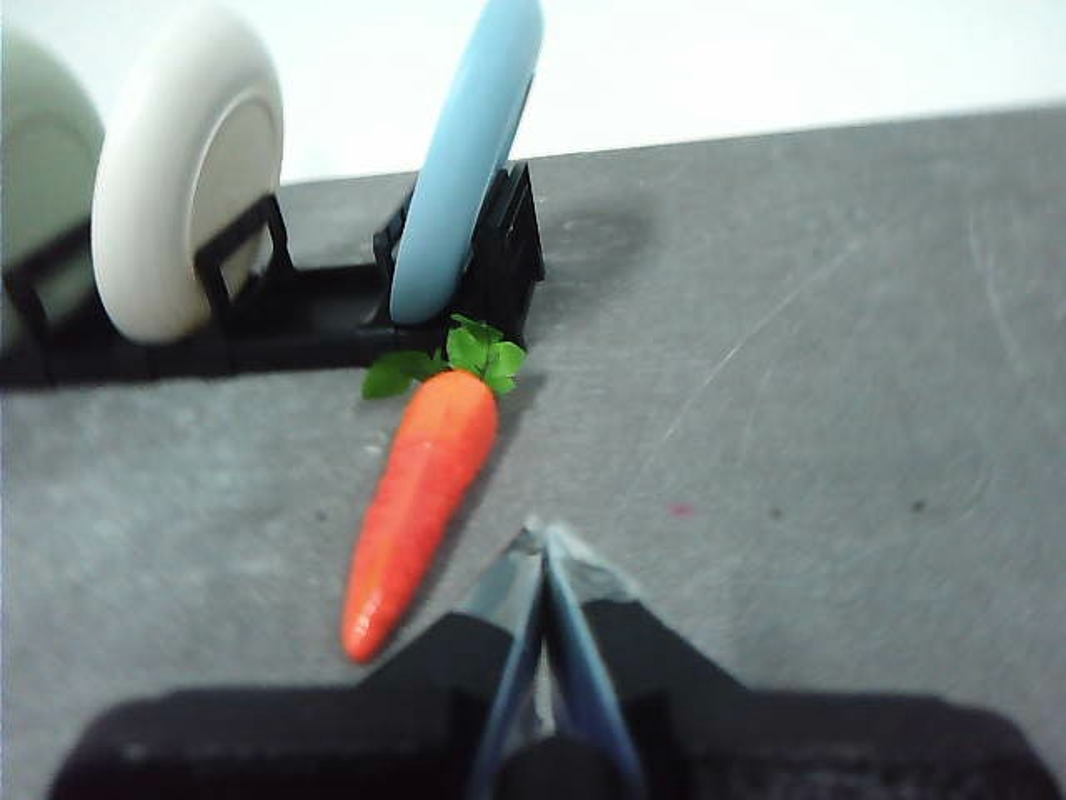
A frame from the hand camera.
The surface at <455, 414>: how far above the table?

3.1 cm.

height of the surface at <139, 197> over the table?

12.1 cm.

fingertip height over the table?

11.8 cm.

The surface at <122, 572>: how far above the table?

0.0 cm.

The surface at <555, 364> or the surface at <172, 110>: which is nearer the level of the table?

The surface at <555, 364>.

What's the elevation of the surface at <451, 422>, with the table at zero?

3.1 cm.

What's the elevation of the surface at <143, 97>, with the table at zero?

16.2 cm.

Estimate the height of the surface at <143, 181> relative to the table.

12.8 cm.

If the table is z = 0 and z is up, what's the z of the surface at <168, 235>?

9.8 cm.

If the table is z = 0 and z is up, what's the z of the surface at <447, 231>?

8.4 cm.

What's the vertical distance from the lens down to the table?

21.3 cm.

